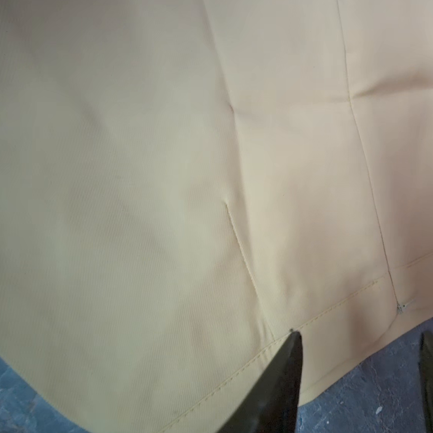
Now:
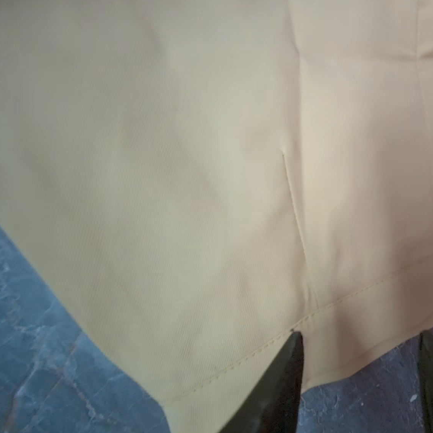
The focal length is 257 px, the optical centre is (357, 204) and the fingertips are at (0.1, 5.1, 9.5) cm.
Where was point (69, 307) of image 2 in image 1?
[24, 375]
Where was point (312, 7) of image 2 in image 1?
[243, 66]
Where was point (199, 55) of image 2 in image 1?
[136, 124]
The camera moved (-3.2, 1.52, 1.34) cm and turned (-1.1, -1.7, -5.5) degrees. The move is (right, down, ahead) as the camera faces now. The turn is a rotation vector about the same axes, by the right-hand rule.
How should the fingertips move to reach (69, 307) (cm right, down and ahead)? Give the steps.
Match in image 1: (24, 375)
Lens distortion: small
Corrected for the turn = (24, 375) rotated by (1.1, 1.7, 5.5) degrees = (33, 331)
Shift in x = 33 - 69 = -36 px
Pixels from centre = 33 - 357 = -324 px
Depth = (focal length * move right - pixels from centre * move ahead) / shift = (257 * (-3.2) - (-324) * 1.34) / (-36) = (-822.4 - (-434.16)) / (-36) = -388.24 / (-36) = 10.8 cm
Right of the camera ~ -12.1 cm
Down from the camera ~ 4.1 cm
From the fingertips = (right, down, depth) - fingertips = (-12.1, 4.1, 10.8) - (0.1, 5.1, 9.5) = (-12.2, -1.0, 1.3) cm
Between the fingers? no
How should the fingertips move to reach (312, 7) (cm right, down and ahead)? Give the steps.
Match in image 1: (243, 66)
Lens distortion: small
Corrected for the turn = (243, 66) rotated by (1.1, 1.7, 5.5) degrees = (265, 51)
Shift in x = 265 - 312 = -47 px
Pixels from centre = 265 - 357 = -92 px
Depth = (focal length * move right - pixels from centre * move ahead) / shift = (257 * (-3.2) - (-92) * 1.34) / (-47) = (-822.4 - (-123.28)) / (-47) = -699.12 / (-47) = 14.9 cm
Right of the camera ~ -2.6 cm
Down from the camera ~ -10.7 cm
From the fingertips = (right, down, depth) - fingertips = (-2.6, -10.7, 14.9) - (0.1, 5.1, 9.5) = (-2.7, -15.8, 5.4) cm
Between the fingers? no
